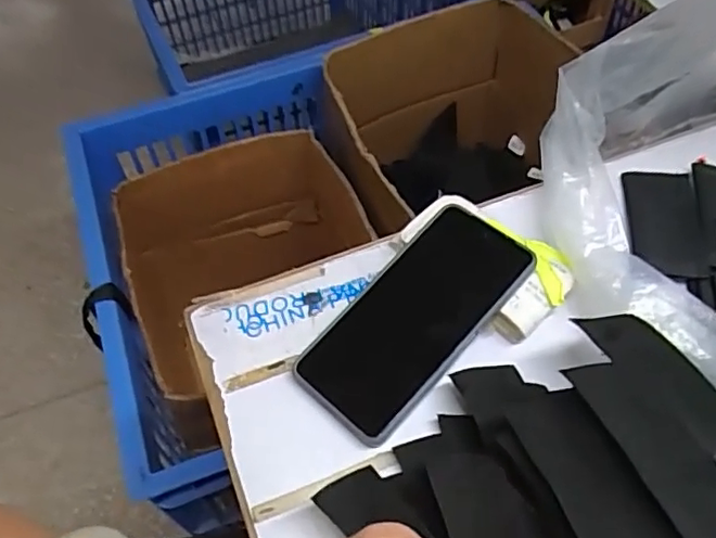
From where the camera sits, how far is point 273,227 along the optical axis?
45.62 inches

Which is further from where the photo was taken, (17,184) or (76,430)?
(17,184)

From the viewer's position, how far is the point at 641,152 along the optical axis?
53.0cm

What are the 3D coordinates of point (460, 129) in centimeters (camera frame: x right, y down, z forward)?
(19.9, -27.0, 123.9)

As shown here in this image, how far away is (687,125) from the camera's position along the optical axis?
55.0 centimetres

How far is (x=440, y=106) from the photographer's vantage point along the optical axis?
121.2 cm

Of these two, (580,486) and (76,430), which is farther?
(76,430)

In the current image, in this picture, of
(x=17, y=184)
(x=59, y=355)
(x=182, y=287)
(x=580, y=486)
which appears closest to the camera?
(x=580, y=486)

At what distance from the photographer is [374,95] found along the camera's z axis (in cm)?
113.2

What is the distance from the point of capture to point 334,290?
45.8 centimetres

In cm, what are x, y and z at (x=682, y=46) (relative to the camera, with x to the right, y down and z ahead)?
(21.9, -15.0, 43.1)

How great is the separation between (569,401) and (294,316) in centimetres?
19.3

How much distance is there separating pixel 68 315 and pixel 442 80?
897 millimetres

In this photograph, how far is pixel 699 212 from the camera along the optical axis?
47.5 cm

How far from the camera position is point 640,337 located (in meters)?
0.369

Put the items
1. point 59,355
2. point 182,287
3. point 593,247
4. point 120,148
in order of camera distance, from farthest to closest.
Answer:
point 59,355 > point 182,287 > point 120,148 > point 593,247

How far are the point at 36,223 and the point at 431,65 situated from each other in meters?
0.998

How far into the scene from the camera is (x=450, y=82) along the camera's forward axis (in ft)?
3.855

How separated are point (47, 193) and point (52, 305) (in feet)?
1.132

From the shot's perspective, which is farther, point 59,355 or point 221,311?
point 59,355

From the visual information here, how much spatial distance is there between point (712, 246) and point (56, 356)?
4.007 ft

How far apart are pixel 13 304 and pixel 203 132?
2.181 ft

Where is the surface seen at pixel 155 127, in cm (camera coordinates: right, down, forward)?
(-32.7, -22.9, 103.4)
